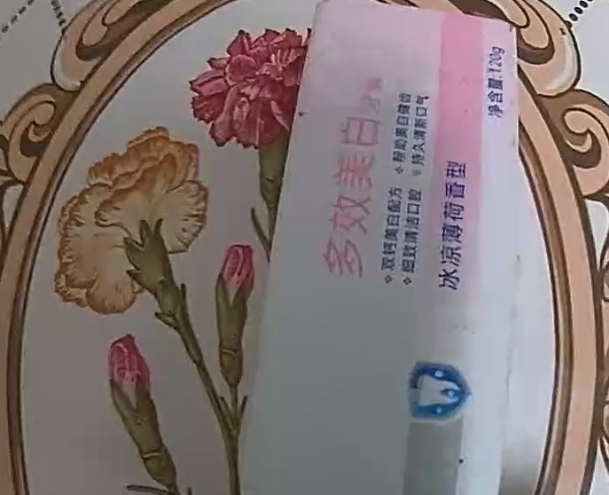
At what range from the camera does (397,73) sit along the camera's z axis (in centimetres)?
11.3

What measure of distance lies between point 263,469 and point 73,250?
115 millimetres

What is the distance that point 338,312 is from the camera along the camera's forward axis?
0.320ft

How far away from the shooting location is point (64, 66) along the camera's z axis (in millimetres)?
200

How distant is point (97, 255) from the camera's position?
0.170m

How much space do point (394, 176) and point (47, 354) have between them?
4.82 inches

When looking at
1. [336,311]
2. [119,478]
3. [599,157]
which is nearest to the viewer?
[336,311]

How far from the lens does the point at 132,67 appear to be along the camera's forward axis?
0.197 m

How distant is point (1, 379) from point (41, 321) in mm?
25

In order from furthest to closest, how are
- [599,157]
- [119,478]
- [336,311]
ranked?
[599,157] → [119,478] → [336,311]

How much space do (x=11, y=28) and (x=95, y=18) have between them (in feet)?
0.144

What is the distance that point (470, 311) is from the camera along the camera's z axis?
96mm

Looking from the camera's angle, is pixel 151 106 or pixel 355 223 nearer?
pixel 355 223

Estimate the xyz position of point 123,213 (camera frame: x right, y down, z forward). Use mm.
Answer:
(-60, -13, 175)

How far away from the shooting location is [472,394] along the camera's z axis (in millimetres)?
91

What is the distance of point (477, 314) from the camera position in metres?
0.095

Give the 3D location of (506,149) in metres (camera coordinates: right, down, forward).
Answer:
(0.040, -0.021, 0.104)

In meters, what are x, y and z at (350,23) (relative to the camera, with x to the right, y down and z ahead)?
(0.009, -0.052, 0.118)

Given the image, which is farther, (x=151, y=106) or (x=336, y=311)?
(x=151, y=106)

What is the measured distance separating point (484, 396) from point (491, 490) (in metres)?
0.017

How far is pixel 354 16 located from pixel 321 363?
0.258ft

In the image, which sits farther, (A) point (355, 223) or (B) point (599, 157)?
(B) point (599, 157)

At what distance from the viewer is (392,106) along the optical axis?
11.0 cm
